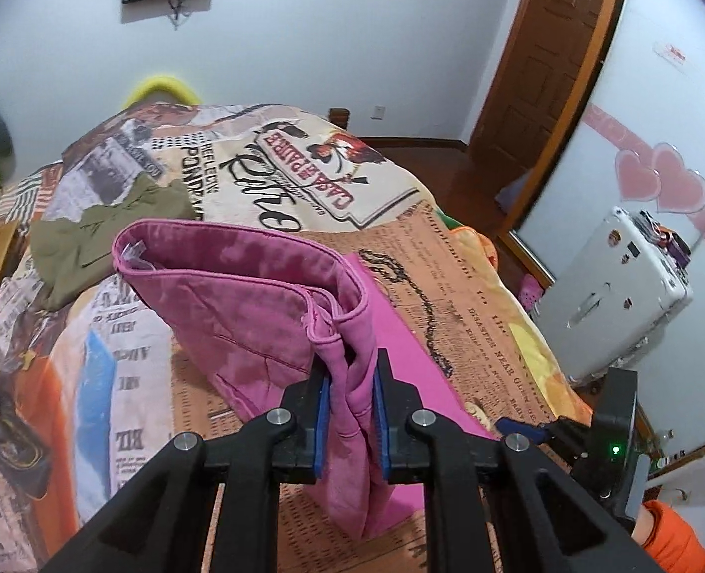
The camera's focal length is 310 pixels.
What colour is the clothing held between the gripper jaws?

Pink

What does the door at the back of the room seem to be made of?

Brown wood

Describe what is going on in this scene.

Two black gripper jaws are holding a piece of clothing above a bed covered with a printed blanket. Another folded garment lies on the bed, and a door and a boxy appliance-like object stand on the right side of the room.

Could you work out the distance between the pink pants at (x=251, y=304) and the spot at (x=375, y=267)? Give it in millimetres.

around 308 millimetres

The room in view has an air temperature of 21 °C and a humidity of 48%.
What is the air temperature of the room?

The air temperature of the room is 21 °C.

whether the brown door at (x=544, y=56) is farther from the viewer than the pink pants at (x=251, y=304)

yes

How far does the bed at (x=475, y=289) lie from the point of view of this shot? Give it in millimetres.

around 427 millimetres

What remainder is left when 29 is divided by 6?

Dividing 29 by 6 leaves a remainder of 5.

